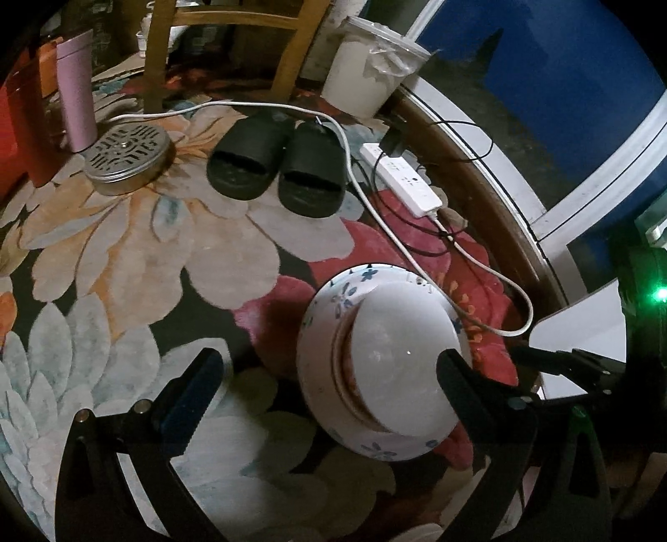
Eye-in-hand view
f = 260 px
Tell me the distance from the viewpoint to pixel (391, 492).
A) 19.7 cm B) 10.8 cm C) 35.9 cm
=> A
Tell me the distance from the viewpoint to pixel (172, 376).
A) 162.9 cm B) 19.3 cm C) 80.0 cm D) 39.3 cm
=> B
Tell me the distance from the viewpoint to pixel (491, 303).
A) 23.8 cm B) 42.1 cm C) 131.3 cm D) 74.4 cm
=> B
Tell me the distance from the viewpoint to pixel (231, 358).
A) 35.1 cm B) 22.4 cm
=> B
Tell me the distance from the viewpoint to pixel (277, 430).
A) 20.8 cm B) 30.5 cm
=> A
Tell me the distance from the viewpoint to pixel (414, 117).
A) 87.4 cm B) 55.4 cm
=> B
